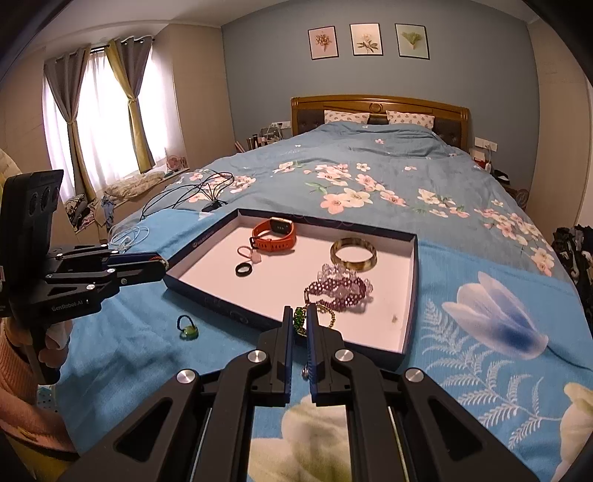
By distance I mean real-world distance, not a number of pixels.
the point at (180, 121) to the point at (128, 123) straight line:
63.3 centimetres
larger camera distance the point at (404, 161) or the point at (180, 121):
the point at (180, 121)
camera range to the point at (246, 369):
7.1 centimetres
range the point at (404, 161) to the point at (246, 369):
126.5 centimetres
the point at (304, 118) camera depth:
206.5 centimetres
distance the point at (282, 253) to the point at (304, 118):
227.1 centimetres
deeper object, the point at (128, 123) vs the point at (448, 296):
the point at (128, 123)
camera-to-point at (282, 253) distance:
31.6 centimetres
